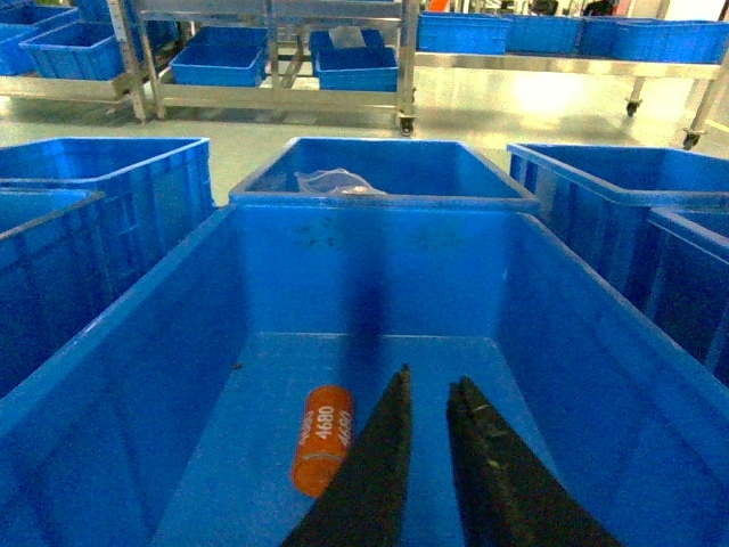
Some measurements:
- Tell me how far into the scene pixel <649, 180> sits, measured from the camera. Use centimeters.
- 94.6 centimeters
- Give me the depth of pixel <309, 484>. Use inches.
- 13.2 inches
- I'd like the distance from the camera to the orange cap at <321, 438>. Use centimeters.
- 34.1 centimeters
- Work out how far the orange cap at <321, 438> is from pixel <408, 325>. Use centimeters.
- 22.5 centimeters
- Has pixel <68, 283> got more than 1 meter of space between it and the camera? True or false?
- false
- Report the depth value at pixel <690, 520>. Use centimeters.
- 21.7 centimeters
